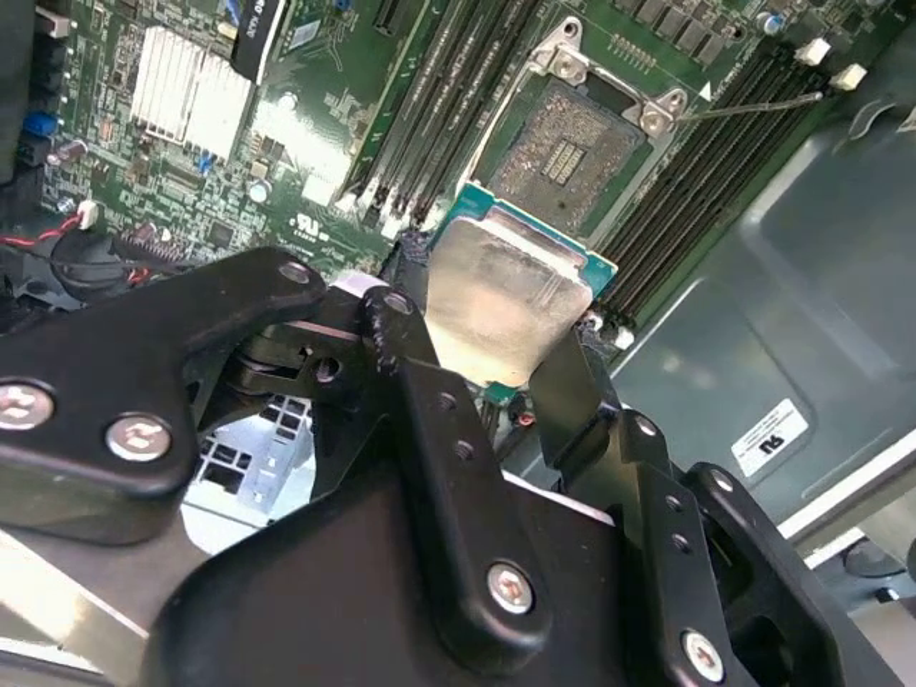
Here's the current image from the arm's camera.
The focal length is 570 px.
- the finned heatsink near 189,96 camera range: 24.2 cm
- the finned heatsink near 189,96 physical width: 4.5 cm
